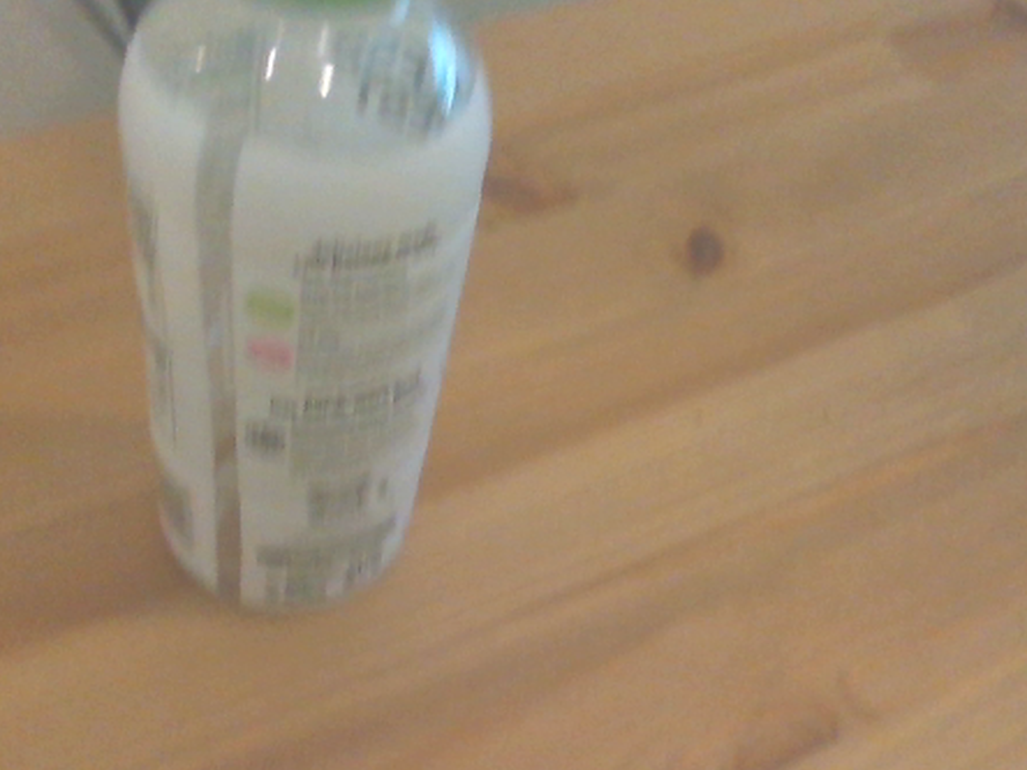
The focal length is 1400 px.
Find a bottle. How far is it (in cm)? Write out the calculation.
Position in the image: (301, 299)
Edge pixels: (135, 268), (466, 268)
Span in the image = 466 - 135 = 331 px
Physical span ≈ 5.7 cm
Distance = focal length × physical span / span in the image = 1400 × 5.7 / 331 = 24.1 cm
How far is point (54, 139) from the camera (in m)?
0.39
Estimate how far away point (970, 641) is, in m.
0.36
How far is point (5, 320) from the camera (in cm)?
35.8
